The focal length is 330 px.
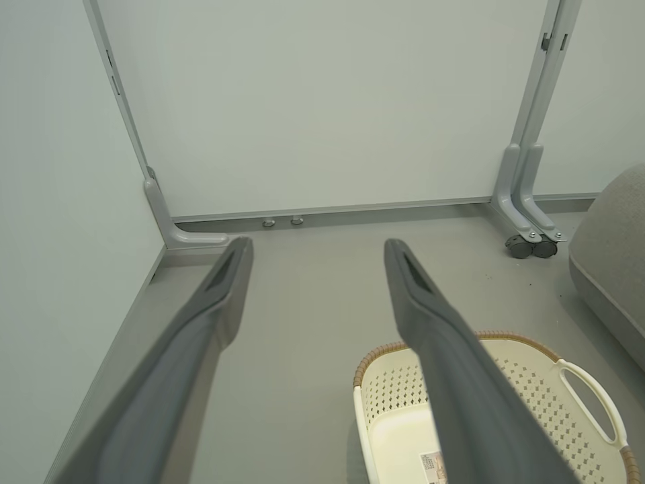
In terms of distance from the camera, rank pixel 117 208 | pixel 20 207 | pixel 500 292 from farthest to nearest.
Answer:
pixel 500 292 → pixel 117 208 → pixel 20 207

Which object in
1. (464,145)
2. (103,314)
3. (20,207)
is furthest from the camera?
(464,145)

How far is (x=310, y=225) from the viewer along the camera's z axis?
1003 millimetres

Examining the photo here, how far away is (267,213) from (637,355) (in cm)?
83.3

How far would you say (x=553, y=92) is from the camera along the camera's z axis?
80.4cm

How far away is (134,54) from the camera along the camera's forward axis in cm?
66.0

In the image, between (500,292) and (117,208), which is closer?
(117,208)

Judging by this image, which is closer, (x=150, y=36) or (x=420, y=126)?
(x=150, y=36)

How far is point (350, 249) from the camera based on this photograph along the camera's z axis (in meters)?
0.91

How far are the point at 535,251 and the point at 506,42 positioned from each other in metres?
0.51

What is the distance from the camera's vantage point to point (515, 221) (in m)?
0.87

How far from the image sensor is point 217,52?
2.228ft

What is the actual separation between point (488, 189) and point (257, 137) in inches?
26.25

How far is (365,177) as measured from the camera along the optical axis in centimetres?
89.6

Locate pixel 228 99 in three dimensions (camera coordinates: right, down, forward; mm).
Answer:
(-215, -330, 738)

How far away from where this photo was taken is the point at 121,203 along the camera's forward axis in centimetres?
61.7

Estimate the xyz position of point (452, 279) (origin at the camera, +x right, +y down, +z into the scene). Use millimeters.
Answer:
(314, 89, 809)

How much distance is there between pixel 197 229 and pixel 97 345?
481 millimetres

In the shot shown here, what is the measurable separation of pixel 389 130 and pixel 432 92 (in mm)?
128

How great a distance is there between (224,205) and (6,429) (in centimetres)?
64.3

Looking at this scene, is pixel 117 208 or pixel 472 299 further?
pixel 472 299

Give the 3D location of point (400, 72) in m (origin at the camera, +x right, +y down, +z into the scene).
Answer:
(0.179, -0.390, 0.746)

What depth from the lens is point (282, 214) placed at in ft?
3.07
